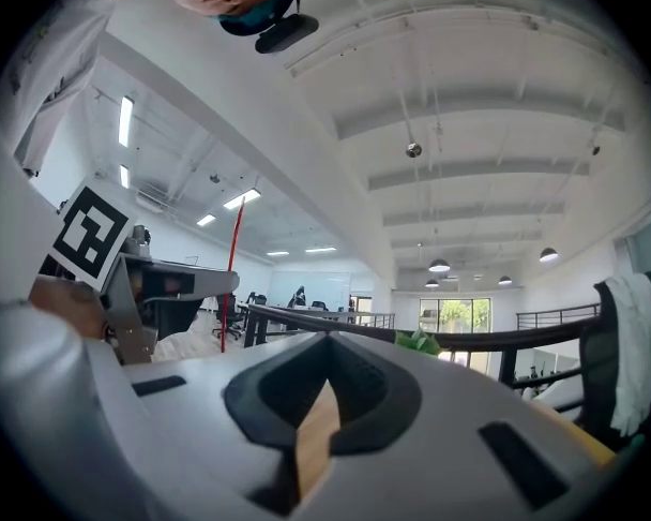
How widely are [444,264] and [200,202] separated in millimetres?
6834

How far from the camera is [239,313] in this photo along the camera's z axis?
355.2 centimetres

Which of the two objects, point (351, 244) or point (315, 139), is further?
point (351, 244)

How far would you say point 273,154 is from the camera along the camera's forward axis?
1173 millimetres

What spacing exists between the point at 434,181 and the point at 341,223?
224.3cm

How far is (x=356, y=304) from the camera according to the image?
517.9cm

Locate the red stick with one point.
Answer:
(231, 256)

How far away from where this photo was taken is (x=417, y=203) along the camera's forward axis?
11.052 feet

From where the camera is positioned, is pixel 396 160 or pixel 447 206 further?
pixel 447 206

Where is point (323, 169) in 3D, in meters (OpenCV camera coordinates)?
(-0.020, -1.121, 1.838)

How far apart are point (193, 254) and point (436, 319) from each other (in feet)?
27.334

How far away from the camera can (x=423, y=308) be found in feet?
15.522

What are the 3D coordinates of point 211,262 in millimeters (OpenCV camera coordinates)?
(-4109, 83, 5135)

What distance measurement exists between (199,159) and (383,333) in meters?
4.083

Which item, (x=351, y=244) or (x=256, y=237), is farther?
(x=256, y=237)

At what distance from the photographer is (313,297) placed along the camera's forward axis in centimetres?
536.9

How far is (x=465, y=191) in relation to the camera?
2.632 m

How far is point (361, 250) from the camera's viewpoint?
286.6 cm
